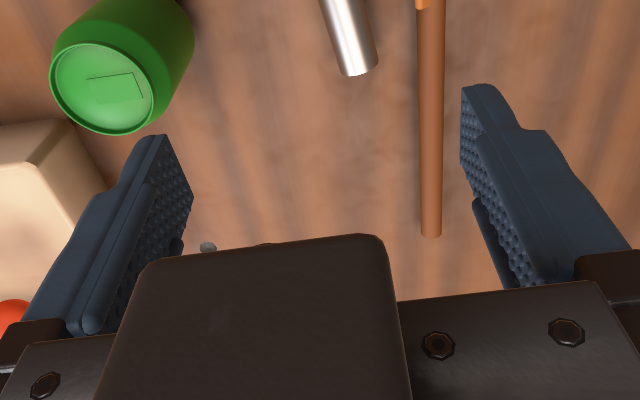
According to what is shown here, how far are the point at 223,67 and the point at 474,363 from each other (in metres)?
0.29

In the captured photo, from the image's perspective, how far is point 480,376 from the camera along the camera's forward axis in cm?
6.3

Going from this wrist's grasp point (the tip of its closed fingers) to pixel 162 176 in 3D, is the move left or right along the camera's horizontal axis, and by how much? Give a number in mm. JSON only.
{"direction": "left", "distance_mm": 47}

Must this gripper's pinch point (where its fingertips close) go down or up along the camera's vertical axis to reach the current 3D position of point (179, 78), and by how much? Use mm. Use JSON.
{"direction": "up", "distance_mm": 50}

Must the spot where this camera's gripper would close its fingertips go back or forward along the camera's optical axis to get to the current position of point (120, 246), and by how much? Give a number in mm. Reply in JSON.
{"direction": "back", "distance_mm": 44}

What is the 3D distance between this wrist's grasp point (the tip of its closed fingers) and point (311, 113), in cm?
18.7

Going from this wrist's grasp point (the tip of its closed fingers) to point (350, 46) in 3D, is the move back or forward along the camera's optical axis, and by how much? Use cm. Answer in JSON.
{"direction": "forward", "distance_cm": 12.4}

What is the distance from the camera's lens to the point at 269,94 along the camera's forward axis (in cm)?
32.9

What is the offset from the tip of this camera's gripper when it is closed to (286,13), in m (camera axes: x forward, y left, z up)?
(0.136, 0.020, 0.099)

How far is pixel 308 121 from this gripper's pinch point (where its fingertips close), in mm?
190

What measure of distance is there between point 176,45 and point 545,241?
0.23m

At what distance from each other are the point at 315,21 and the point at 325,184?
13.1 centimetres

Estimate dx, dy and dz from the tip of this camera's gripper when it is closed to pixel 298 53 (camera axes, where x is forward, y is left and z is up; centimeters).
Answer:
(15.3, 1.3, 7.9)

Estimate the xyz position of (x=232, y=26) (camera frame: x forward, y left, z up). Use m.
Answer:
(0.298, 0.056, 0.111)

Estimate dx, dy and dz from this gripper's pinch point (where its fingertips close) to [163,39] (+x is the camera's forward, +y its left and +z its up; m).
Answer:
(0.086, 0.081, 0.066)

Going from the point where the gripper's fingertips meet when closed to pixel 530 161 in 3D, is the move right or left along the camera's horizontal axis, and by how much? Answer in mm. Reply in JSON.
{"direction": "right", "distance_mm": 51}

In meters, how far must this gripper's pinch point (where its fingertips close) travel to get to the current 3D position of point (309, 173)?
0.22

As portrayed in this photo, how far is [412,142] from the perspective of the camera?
0.36m

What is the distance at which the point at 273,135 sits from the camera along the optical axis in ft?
1.15

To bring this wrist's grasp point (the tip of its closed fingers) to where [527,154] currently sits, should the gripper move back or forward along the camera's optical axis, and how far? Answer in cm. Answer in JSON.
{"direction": "back", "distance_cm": 4.6}
